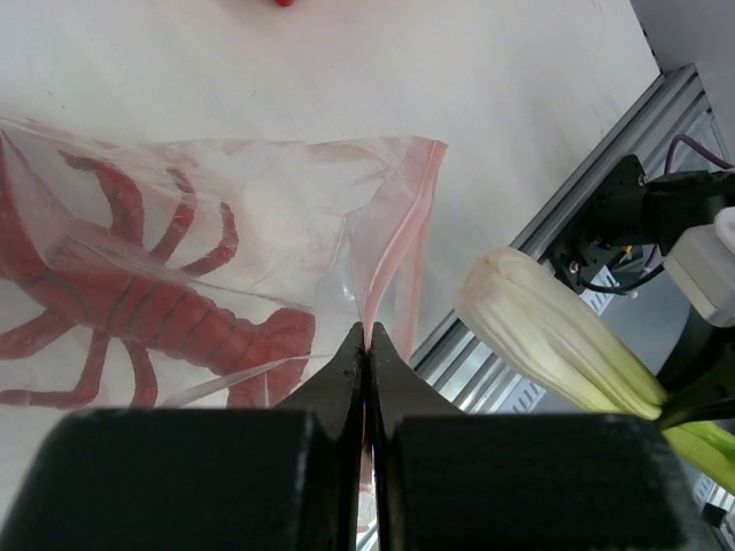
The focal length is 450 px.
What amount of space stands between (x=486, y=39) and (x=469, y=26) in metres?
0.024

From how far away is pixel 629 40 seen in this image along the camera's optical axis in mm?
576

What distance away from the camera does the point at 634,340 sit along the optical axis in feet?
1.883

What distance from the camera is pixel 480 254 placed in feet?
1.495

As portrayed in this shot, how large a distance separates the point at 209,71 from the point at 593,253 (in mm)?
437

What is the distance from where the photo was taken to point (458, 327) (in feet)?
1.457

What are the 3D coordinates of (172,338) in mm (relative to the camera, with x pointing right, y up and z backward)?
(-144, -43, -324)

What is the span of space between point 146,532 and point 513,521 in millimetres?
24

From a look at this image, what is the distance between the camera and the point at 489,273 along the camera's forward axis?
26.1 cm

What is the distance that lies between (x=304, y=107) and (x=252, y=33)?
66mm

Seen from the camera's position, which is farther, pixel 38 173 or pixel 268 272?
pixel 268 272

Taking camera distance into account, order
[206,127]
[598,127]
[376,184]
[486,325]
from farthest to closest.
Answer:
[598,127], [376,184], [206,127], [486,325]

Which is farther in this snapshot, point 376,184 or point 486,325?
point 376,184

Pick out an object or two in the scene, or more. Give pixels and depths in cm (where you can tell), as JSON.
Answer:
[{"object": "zip-top bag", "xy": [263, 195], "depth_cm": 35.9}, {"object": "zipper", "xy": [416, 224]}]

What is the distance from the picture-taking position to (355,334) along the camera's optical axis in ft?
0.437

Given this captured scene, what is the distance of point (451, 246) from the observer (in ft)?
1.439

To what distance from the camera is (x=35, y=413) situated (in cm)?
28.9

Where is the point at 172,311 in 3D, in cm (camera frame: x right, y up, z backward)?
(-14.4, -2.4, -32.3)
